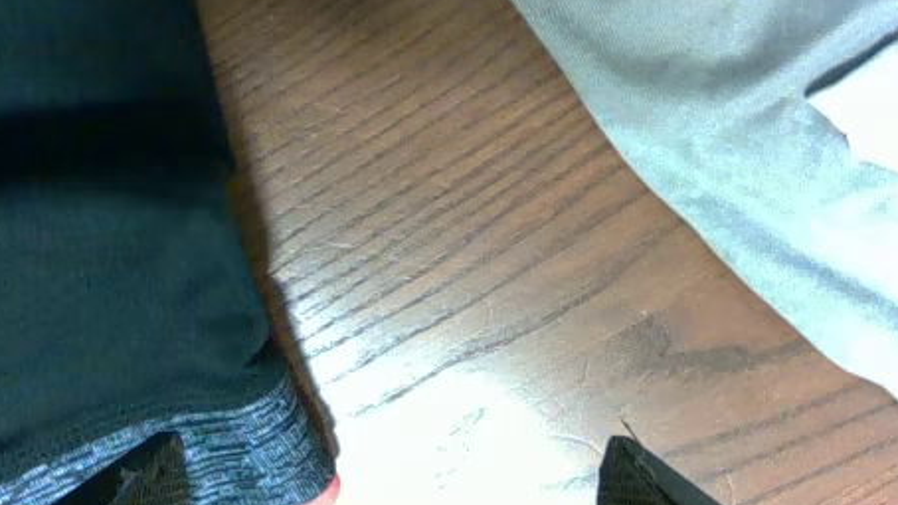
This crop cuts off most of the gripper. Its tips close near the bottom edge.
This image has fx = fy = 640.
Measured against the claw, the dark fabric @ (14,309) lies left.
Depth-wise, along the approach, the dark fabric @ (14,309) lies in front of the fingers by 2.7 inches.
